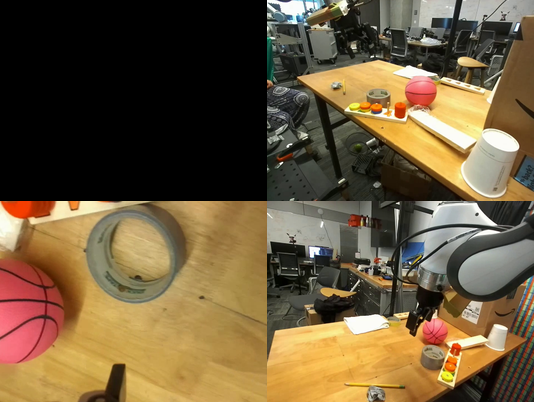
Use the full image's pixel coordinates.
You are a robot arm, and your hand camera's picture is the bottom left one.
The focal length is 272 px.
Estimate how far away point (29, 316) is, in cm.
28.6
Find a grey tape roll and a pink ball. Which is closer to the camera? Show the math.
Grey tape roll: pixel (136, 255), depth: about 30.7 cm
Pink ball: pixel (7, 311), depth: about 27.5 cm
Compare the depths: 27.5 < 30.7
Answer: pink ball
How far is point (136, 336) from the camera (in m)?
0.364
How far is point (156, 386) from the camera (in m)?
0.400
